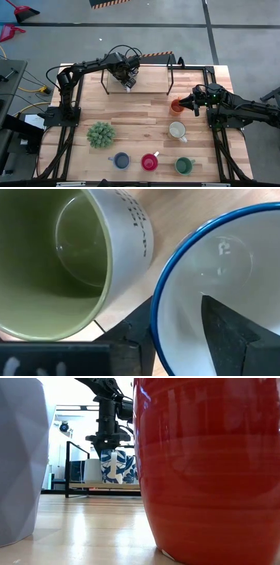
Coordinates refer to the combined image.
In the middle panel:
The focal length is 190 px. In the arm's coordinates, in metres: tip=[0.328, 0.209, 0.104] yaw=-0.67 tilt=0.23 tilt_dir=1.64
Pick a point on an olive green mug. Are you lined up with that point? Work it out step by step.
Olive green mug: pixel (41, 252)
Spot straight below the gripper: (188, 279)
Error right in the picture ≈ -0.117 m
Error up in the picture ≈ 0.026 m
Picture right, in the arm's axes = (cos(yaw), sin(yaw)) = (cos(-0.67), sin(-0.67)) = (0.784, -0.621)
Picture up, in the arm's axes = (-sin(yaw), cos(yaw)) = (0.621, 0.784)
Move = error right * picture right + error up * picture up = -0.117 * (0.784, -0.621) + 0.026 * (0.621, 0.784) = (-0.076, 0.093) m
Target = tip + move = (0.328, 0.209) + (-0.076, 0.093) = (0.252, 0.302) m
Length of the move = sqrt((-0.076)^2 + 0.093^2) = 0.120 m
Lined up (within 0.02 m)? 0.120 >= 0.02, so no
